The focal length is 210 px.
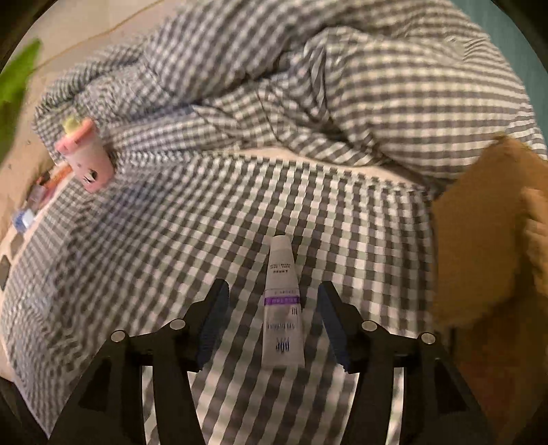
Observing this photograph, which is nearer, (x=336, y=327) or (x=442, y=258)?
(x=336, y=327)

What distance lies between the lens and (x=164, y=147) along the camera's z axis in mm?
319

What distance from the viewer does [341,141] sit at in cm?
26.0

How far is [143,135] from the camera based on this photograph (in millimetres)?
307

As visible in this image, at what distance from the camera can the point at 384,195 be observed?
23.1cm

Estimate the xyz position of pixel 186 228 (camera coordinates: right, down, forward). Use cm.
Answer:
(-10.0, -0.1, 22.8)

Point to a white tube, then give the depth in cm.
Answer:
(283, 301), 17.1 cm

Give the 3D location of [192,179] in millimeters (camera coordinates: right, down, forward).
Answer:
(-117, -71, 283)

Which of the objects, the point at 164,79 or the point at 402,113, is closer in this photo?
the point at 402,113

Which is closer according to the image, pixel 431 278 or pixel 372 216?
pixel 431 278

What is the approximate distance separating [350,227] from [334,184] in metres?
0.066

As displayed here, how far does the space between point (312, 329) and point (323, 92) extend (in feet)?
0.853

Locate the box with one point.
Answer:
(480, 240)

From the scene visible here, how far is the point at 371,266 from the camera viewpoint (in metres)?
0.181

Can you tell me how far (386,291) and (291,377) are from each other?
0.356ft

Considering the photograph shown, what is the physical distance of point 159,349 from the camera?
0.059 m

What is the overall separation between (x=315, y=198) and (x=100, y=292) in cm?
28.1

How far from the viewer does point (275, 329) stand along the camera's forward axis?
0.516ft

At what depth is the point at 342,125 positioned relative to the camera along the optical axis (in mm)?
231
